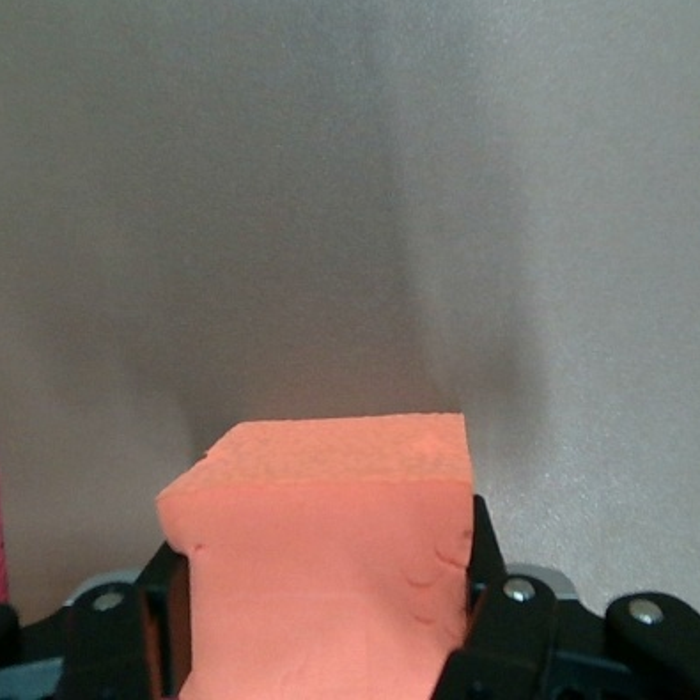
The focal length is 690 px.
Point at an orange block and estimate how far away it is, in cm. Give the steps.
Pixel: (326, 530)
Endpoints: (190, 557), (468, 557)
Size in pixels = 468 - 190 = 278 px
Actual size: about 5.1 cm
Distance from the camera = focal length * actual size / size in pixels = 690 * 5.1 / 278 = 12.7 cm
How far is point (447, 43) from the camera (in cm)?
18.0
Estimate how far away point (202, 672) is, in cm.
12.6
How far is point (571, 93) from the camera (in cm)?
17.9
